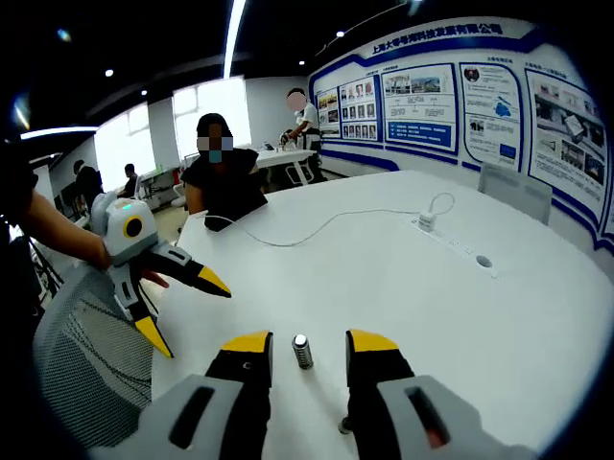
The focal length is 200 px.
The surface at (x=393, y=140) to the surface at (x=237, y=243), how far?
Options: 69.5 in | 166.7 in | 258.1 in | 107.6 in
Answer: 107.6 in
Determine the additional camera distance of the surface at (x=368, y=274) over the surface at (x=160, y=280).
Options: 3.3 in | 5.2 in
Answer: 3.3 in
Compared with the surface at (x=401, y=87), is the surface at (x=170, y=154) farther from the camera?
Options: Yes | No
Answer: Yes
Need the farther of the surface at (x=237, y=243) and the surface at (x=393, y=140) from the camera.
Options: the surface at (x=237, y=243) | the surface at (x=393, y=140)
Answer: the surface at (x=393, y=140)
